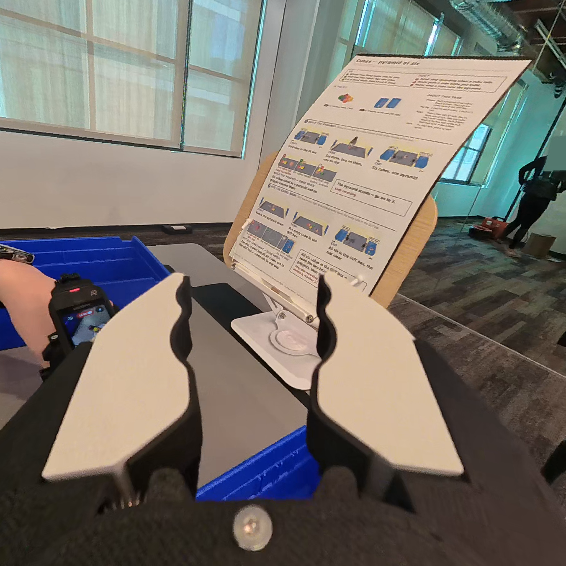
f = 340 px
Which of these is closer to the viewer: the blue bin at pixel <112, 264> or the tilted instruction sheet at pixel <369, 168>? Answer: The tilted instruction sheet is nearer the lens.
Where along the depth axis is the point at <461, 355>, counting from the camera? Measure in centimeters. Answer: Somewhere near 227.7 cm.
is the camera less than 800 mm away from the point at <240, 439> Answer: yes
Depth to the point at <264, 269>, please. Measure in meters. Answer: Close to 0.577 m.
